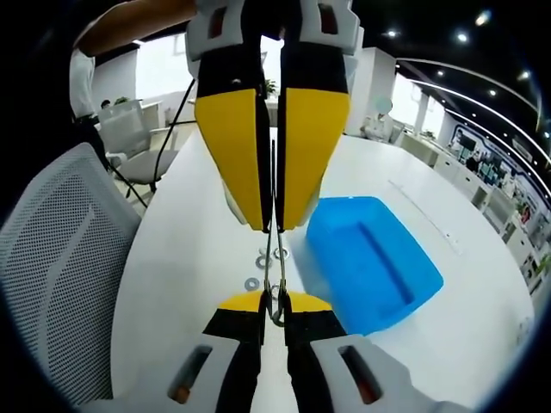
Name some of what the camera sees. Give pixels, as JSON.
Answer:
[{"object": "tweezers", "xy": [268, 259]}]

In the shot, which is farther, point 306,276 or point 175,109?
point 175,109

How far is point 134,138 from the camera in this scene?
1.082 metres

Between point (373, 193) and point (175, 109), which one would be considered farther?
point (175, 109)

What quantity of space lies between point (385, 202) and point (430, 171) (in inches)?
25.43

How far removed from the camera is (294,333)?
0.205ft

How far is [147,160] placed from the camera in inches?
42.63

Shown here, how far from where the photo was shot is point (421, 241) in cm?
25.7

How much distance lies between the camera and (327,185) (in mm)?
368

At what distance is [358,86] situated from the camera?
3.250 meters

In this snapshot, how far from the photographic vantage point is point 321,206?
225mm

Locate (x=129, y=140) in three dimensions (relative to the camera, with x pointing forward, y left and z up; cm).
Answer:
(104.0, 119.9, 57.0)

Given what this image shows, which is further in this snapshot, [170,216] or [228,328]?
[170,216]

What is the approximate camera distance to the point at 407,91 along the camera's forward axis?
3187 millimetres

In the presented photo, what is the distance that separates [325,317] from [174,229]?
8.92 inches

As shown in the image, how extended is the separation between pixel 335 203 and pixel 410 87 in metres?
5.737

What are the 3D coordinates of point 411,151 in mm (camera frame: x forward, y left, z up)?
(2282, -2211, 981)

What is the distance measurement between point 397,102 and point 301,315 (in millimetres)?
5369
